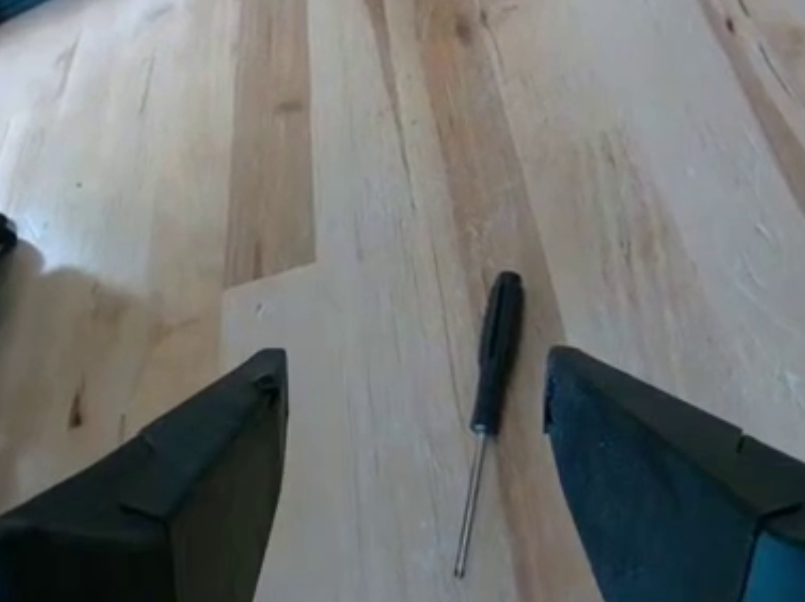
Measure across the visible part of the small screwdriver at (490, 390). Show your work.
Actual size ≈ 9.6 cm
Opposite edges: (459, 578), (510, 272)
Size in the image = √((510 − 459)² + (578 − 272)²) = 310 px
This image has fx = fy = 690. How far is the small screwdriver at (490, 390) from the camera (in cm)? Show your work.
Distance = focal length × actual size ÷ size in the image = 690 × 9.6 ÷ 310 = 21.4 cm
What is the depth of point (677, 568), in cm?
7.1
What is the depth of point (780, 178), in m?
0.220
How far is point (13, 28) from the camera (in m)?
0.531
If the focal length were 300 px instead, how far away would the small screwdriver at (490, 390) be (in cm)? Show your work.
Distance = focal length × actual size ÷ size in the image = 300 × 9.6 ÷ 310 = 9.3 cm
